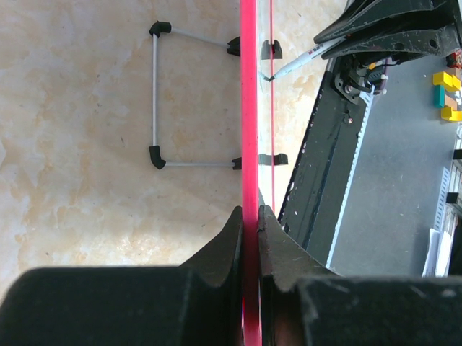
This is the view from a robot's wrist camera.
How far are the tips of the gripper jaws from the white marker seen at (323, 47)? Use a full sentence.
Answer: From the fingertips, the distance to the white marker seen at (323, 47) comes to 8.2 in.
